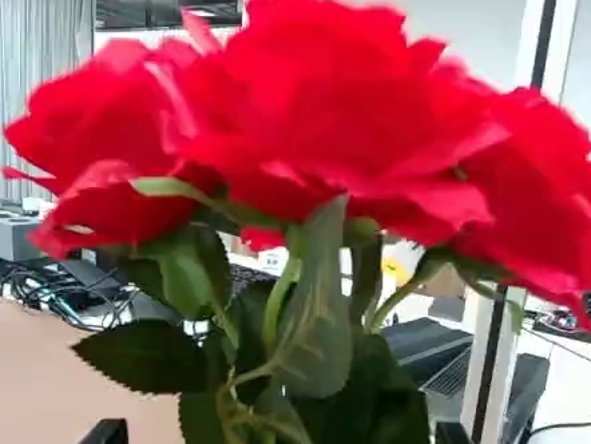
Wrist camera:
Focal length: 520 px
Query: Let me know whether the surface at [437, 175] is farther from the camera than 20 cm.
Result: no
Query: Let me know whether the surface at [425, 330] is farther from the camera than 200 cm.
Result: no
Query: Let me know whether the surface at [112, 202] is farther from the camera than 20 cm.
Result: no
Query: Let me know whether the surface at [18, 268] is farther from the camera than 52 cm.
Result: yes
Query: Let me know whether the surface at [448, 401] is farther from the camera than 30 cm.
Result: yes
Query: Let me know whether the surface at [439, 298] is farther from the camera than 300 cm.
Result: no
